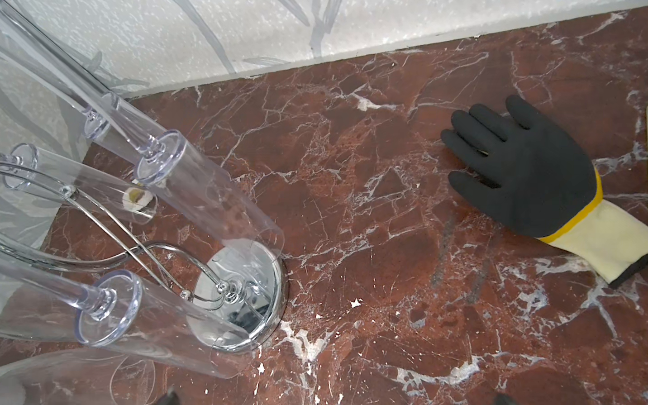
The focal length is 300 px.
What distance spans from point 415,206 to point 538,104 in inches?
7.78

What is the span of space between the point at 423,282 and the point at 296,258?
0.173 meters

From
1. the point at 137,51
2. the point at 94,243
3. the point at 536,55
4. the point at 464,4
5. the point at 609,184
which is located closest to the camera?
the point at 609,184

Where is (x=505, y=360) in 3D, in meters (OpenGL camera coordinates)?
(0.181, -0.148, -0.287)

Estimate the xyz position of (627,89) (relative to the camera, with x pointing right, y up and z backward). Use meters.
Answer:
(0.357, 0.123, -0.364)

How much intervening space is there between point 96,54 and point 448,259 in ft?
2.796

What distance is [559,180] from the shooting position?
31.7cm

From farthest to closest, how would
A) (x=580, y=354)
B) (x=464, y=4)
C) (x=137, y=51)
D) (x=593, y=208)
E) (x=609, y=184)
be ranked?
(x=137, y=51) → (x=464, y=4) → (x=609, y=184) → (x=593, y=208) → (x=580, y=354)

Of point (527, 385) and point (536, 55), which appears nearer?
point (527, 385)

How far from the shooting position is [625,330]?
0.873ft

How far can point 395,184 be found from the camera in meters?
0.417

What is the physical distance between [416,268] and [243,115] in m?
0.421

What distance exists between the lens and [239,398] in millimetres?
364

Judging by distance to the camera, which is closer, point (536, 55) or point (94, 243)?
point (536, 55)

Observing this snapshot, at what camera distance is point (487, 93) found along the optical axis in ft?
1.405

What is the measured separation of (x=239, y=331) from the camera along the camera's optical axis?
15.15 inches

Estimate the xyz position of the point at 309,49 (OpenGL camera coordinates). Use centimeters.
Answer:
(-2.7, 27.1, -61.4)

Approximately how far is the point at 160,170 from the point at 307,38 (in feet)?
1.513

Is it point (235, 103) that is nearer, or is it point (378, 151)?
point (378, 151)

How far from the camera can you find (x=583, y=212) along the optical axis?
0.997 feet

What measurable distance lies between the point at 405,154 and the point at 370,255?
146mm

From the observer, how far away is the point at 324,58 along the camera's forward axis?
605 millimetres

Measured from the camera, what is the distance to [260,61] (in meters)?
0.663
